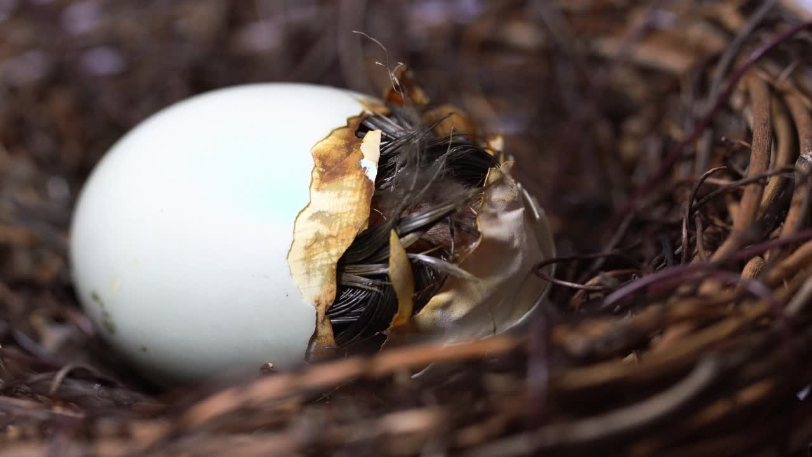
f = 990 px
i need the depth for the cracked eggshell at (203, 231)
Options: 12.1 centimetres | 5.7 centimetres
12.1 centimetres
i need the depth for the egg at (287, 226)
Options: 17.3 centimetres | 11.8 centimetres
11.8 centimetres
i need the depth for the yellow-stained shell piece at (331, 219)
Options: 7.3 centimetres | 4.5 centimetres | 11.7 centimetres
11.7 centimetres
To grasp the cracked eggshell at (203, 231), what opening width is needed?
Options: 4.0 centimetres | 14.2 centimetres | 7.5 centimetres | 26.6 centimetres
4.0 centimetres
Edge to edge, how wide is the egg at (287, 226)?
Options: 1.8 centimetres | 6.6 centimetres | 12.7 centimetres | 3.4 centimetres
3.4 centimetres
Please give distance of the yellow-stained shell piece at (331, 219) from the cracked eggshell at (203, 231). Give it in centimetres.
1.7 centimetres
